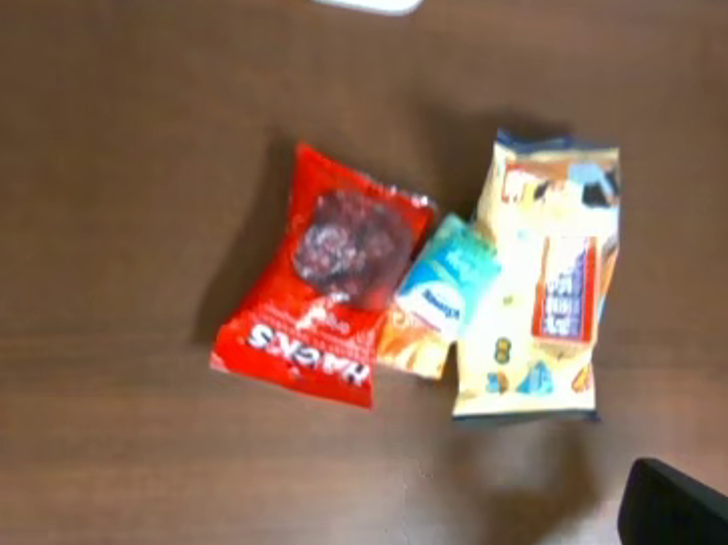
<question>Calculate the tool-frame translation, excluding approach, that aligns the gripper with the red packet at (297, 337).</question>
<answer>Left by 0.6 centimeters / down by 16.2 centimeters.</answer>
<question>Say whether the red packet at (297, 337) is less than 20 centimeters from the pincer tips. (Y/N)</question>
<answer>N.</answer>
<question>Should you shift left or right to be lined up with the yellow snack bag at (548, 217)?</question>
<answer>right</answer>
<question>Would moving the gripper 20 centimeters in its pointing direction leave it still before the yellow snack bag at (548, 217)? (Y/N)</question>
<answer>Y.</answer>
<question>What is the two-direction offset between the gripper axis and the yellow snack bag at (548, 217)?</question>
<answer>Right by 17.6 centimeters / down by 10.2 centimeters.</answer>
